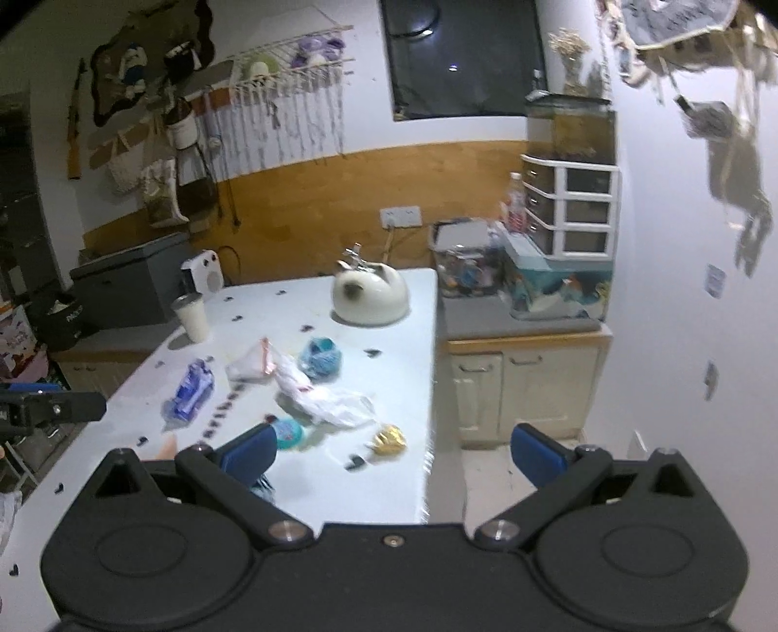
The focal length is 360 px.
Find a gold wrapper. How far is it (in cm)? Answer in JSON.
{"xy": [390, 442], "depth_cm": 44.5}
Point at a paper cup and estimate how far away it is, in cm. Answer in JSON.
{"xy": [190, 306], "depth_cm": 73.1}
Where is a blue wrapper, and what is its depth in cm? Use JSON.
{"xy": [195, 389], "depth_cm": 55.1}
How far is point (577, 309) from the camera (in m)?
1.045
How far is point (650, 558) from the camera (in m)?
0.040
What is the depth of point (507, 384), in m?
1.164
